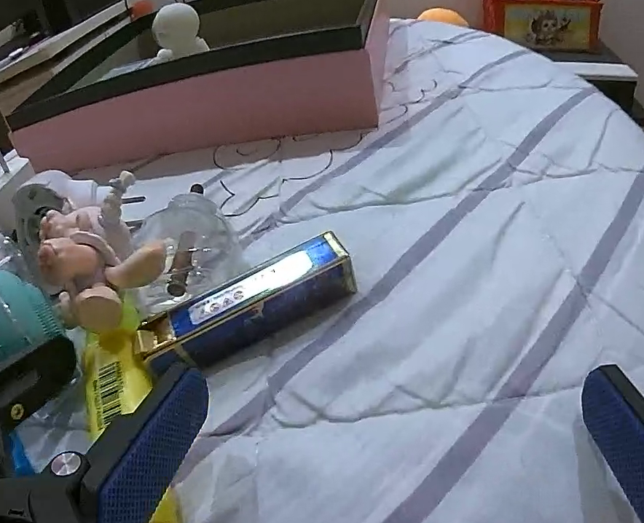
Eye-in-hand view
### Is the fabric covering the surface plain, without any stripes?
No, it has stripes.

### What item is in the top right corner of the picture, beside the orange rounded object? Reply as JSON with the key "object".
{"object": "red box with a cartoon-like picture on its front"}

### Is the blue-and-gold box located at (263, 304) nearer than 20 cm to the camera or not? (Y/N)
Y

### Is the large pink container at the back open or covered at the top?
It is open at the top.

